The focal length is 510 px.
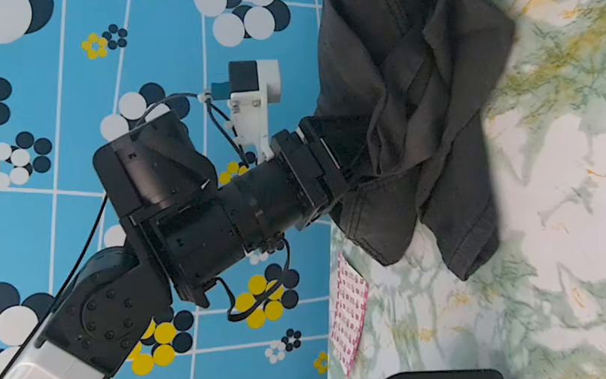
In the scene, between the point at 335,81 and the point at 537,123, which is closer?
the point at 537,123

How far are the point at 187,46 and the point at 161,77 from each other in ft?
0.183

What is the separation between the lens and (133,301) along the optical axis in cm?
38.4

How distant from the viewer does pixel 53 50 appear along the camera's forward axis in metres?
0.677

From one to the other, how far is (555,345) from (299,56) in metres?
0.560

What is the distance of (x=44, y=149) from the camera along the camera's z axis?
68.6 cm

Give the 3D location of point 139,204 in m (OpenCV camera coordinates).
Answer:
(-0.119, 0.008, 0.386)

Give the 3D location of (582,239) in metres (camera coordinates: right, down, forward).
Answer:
(0.172, 0.027, 0.303)

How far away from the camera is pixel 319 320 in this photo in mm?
819

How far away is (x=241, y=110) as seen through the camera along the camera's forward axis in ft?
1.482

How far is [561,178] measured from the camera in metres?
0.315

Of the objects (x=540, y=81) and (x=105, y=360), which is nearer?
(x=540, y=81)

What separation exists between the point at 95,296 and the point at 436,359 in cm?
29.2

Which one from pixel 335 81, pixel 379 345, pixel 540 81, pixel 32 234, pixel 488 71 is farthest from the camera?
pixel 32 234

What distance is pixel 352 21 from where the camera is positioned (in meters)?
0.377

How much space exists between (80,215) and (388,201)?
0.445 metres

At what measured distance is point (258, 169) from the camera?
42.3 centimetres

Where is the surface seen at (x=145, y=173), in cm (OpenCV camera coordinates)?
(-11.3, -1.3, 37.7)

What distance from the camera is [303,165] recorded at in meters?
0.405

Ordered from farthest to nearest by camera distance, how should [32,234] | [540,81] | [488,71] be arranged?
[32,234]
[488,71]
[540,81]

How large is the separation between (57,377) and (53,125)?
1.322ft

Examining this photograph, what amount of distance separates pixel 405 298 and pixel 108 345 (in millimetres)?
276

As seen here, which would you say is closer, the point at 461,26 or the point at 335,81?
the point at 461,26
